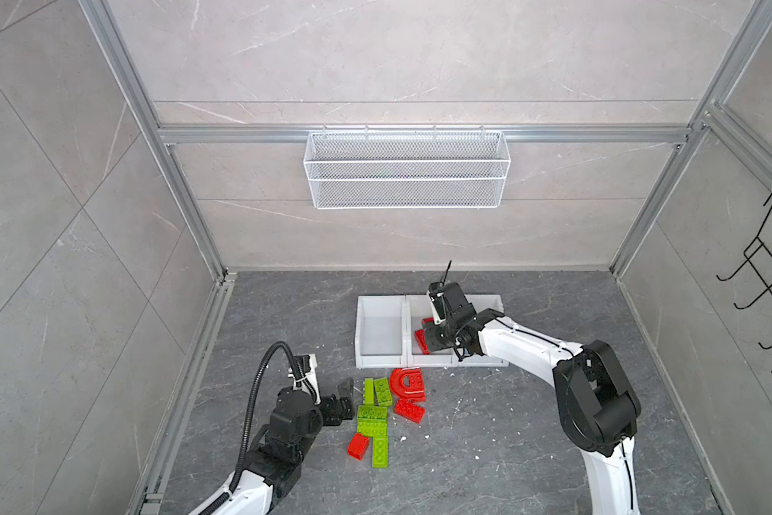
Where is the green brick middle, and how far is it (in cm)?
(365, 411), 93.1 cm
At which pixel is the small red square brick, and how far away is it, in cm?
(356, 448), 88.8 cm
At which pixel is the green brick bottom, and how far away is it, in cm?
(380, 446), 89.2 cm
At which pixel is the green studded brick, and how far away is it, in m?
(368, 427), 0.917 m
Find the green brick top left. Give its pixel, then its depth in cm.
(368, 384), 96.2 cm
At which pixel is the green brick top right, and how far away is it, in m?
(381, 387), 0.972 m
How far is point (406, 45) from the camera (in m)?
0.812
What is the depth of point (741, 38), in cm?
79.5
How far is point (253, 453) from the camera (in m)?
0.654
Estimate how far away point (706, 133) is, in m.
0.927
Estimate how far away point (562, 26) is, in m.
0.790
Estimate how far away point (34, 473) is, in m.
0.649
